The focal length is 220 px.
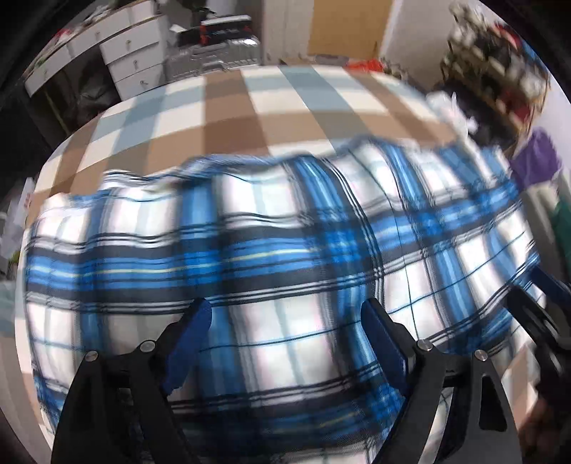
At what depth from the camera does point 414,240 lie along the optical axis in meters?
0.136

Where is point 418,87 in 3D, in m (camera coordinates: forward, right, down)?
(1.049, 0.943, -1.105)

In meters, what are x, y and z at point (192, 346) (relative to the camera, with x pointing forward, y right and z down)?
(0.081, -0.040, 0.045)

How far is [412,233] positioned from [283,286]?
0.099 m

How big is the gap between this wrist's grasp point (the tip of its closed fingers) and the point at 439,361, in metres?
0.093

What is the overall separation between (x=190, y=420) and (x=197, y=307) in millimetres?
72

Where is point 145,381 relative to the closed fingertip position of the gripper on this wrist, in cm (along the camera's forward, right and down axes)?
(-8.2, -4.4, 0.9)

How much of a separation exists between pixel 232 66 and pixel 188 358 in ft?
3.856

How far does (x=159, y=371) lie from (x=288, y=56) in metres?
1.419

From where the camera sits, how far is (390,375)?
0.067 meters

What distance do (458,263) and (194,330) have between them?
0.589 feet

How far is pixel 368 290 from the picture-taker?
4.89 inches

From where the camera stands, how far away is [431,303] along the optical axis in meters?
0.122

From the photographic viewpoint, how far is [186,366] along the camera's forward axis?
72 millimetres

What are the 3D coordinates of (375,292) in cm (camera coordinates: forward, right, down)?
(12.4, 5.5, 3.0)

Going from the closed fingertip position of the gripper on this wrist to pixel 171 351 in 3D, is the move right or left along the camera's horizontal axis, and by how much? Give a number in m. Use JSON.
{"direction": "left", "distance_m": 0.041}

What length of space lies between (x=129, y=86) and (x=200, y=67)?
0.542m

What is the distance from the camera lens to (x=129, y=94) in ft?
2.783

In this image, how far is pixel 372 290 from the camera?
124 mm

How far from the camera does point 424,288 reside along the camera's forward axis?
126 millimetres

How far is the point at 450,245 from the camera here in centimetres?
13.6
